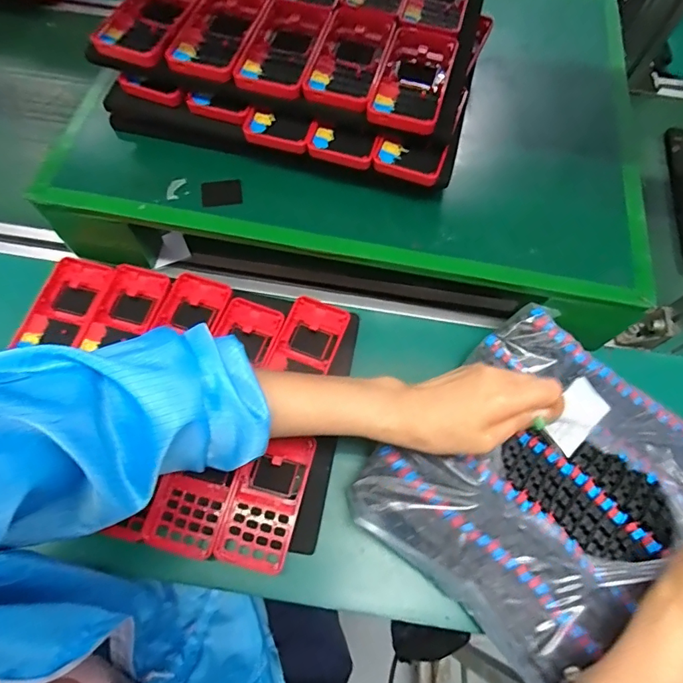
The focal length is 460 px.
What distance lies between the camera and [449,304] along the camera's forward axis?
0.54 meters

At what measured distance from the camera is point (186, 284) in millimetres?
509

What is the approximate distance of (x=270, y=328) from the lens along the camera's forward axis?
0.49 m

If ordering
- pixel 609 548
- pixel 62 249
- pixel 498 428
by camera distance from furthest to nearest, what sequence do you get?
pixel 62 249 > pixel 609 548 > pixel 498 428

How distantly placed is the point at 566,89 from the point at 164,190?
0.47 m

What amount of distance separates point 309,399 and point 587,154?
0.40 metres

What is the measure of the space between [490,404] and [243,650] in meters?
0.32

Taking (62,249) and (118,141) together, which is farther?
(62,249)

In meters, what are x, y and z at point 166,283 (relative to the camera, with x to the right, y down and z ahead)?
(-0.191, -0.063, 0.500)

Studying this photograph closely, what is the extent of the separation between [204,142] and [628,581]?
0.54 meters

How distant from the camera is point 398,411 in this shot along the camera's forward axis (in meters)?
0.35

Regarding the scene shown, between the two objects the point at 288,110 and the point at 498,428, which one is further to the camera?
the point at 288,110

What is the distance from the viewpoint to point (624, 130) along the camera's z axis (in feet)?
1.64

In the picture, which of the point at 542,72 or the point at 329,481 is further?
the point at 542,72

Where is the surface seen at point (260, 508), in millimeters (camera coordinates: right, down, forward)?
(-75, 154, 422)

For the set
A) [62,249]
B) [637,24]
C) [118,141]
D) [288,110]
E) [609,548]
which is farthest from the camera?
[637,24]

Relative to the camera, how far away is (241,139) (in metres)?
0.46

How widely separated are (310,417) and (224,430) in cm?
6.4

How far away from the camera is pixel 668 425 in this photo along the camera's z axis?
1.415 ft

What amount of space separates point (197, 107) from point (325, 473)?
1.216 ft

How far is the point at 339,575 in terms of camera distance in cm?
41.7

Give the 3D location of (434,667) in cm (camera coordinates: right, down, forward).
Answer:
(19.6, 68.6, 96.6)

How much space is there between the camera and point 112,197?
0.44 m
